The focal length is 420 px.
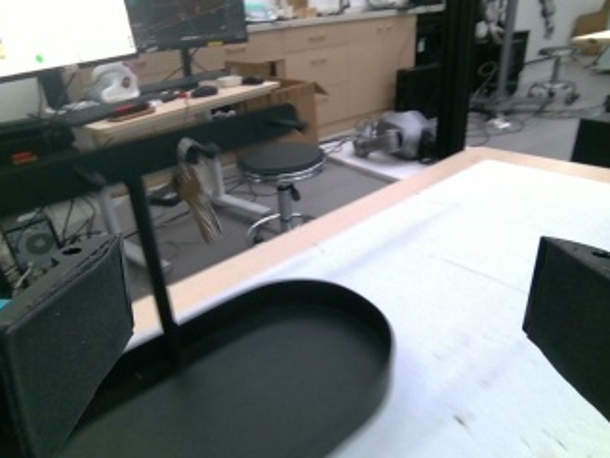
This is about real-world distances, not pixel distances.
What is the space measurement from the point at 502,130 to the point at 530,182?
9.616ft

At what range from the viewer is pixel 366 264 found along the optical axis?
45.9 cm

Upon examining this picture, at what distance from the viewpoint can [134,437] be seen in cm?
27.9

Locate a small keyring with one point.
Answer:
(195,195)

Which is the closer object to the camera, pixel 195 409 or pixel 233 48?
pixel 195 409

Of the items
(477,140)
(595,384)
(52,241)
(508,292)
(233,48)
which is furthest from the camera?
(477,140)

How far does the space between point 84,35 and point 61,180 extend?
158.8 cm

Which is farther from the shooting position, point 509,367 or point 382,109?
point 382,109

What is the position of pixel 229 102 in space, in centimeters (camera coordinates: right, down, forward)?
(-29.8, -49.9, 161.8)

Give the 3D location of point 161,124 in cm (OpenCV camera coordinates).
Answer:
(-48.6, -35.1, 137.5)

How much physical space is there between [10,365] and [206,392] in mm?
282

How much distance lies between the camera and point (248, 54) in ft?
9.043

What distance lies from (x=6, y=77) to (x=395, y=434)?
163.9cm

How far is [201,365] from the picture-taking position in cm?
33.6

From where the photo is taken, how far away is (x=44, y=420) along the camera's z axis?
60 mm

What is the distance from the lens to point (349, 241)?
0.507m

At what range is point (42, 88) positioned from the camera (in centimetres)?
151.8

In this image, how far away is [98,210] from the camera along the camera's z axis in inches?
83.04
